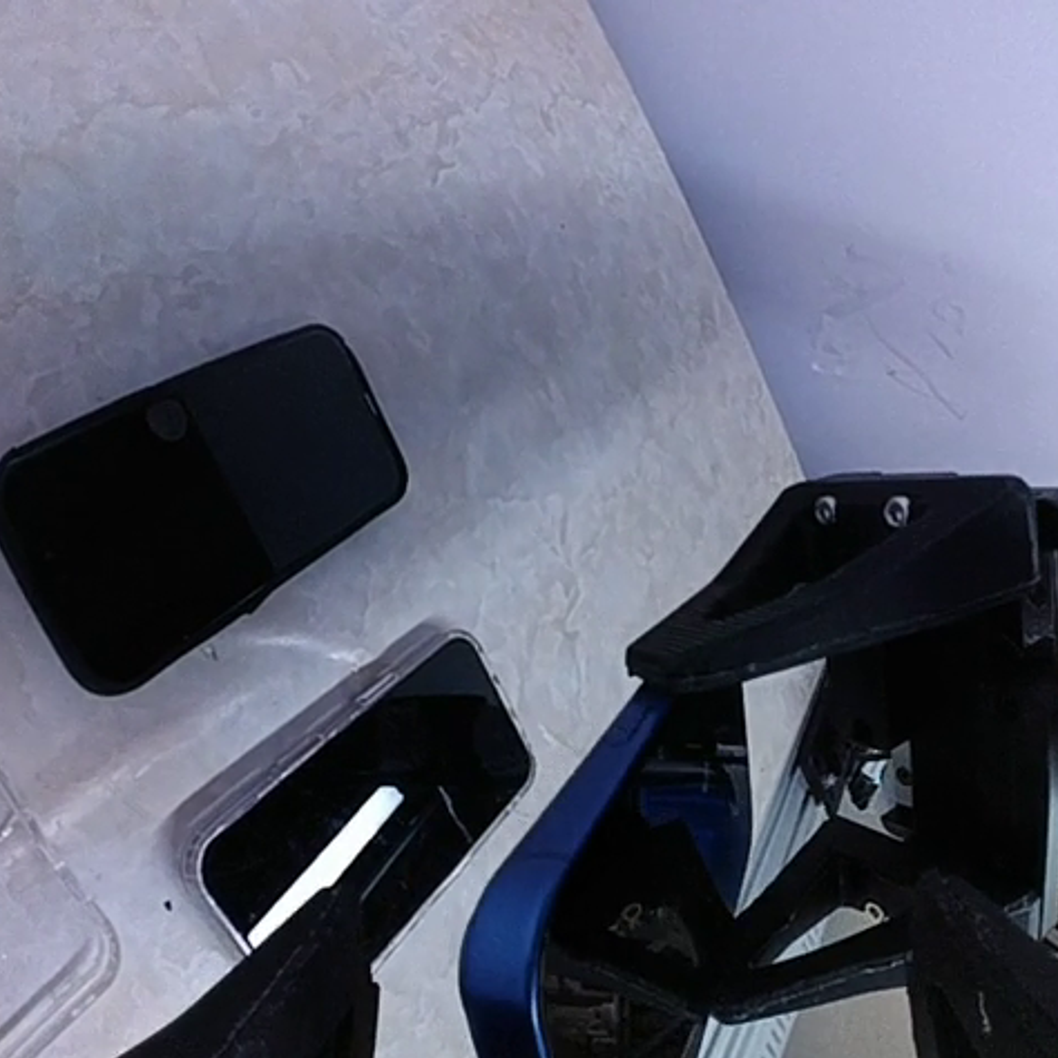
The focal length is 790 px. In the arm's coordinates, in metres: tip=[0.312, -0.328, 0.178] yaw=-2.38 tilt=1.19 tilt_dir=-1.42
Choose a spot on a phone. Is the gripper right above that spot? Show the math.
Phone: pixel (148, 523)
Going straight down, the gripper lands at: (146, 861)
Error right in the picture: about -0.019 m
Error up in the picture: about 0.096 m
Picture right, in the arm's axes = (cos(yaw), sin(yaw)) = (cos(-2.38), sin(-2.38)) = (-0.724, -0.690)
Picture up, in the arm's axes = (-sin(yaw), cos(yaw)) = (0.690, -0.724)
Move = error right * picture right + error up * picture up = -0.019 * (-0.724, -0.690) + 0.096 * (0.690, -0.724) = (0.080, -0.056) m
Goal = tip + move = (0.312, -0.328) + (0.080, -0.056) = (0.392, -0.384) m
Distance to move = sqrt(0.080^2 + (-0.056)^2) = 0.098 m
Lined up (within 0.02 m)? 0.098 >= 0.02, so no
